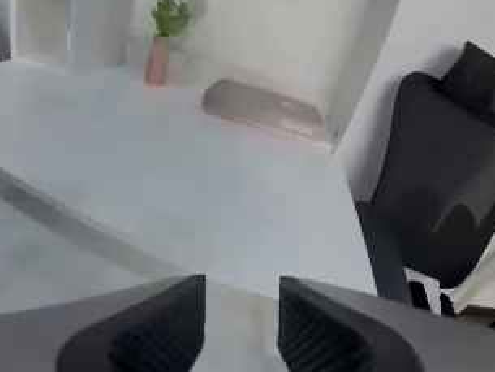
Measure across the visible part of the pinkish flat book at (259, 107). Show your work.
Physical size ≈ 28.9 cm
Edge pixels: (205, 93), (327, 126)
Size in the image = √((327 - 205)² + (126 - 93)²) = 126 px
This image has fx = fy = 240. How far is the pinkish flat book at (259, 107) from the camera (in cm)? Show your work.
Depth = focal length · physical size / size in the image = 240 · 28.9 / 126 = 55.0 cm
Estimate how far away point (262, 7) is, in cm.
62.9
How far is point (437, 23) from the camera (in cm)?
53.1
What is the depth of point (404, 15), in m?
0.546
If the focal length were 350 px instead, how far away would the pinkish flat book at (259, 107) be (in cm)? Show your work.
Depth = focal length · physical size / size in the image = 350 · 28.9 / 126 = 80.3 cm
